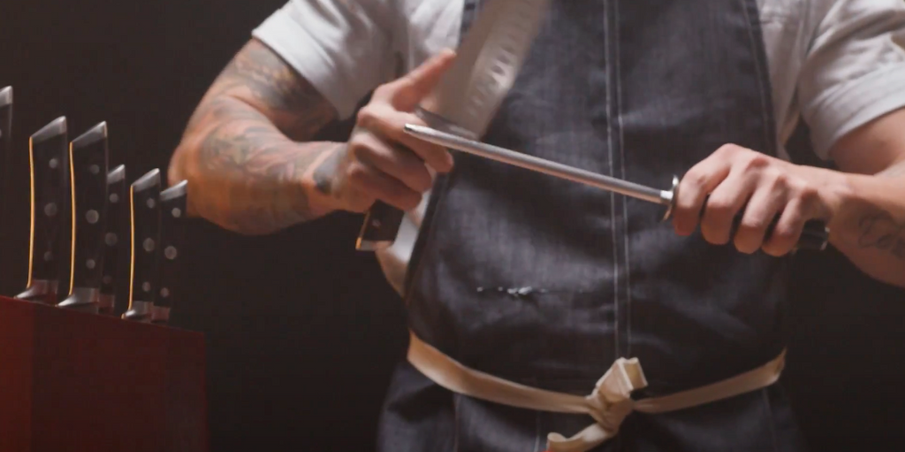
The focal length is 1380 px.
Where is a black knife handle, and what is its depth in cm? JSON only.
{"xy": [87, 217], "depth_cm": 94.4}
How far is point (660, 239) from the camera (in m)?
1.00
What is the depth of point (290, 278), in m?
1.11
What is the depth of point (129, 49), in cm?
111.9
